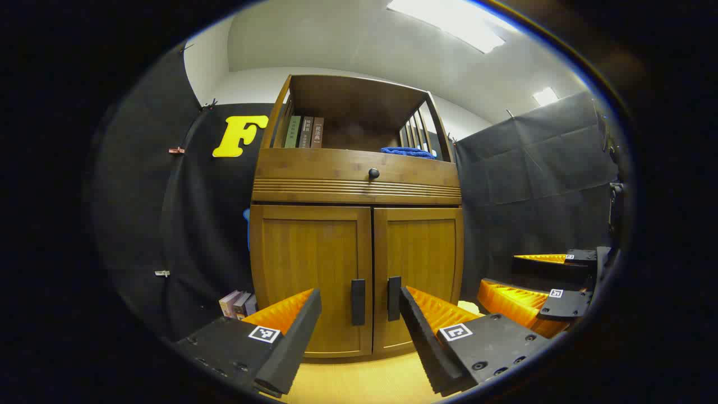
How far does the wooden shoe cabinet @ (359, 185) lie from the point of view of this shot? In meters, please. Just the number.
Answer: 0.426
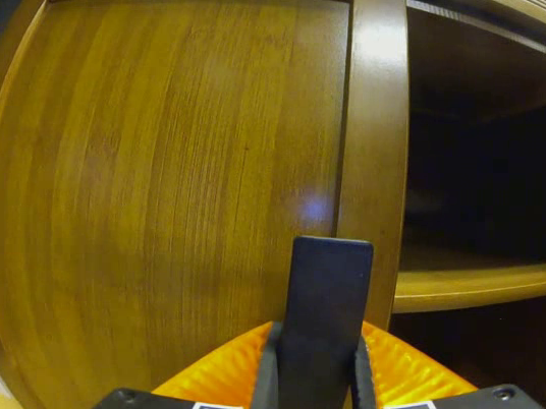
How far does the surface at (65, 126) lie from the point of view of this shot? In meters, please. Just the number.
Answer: 0.178
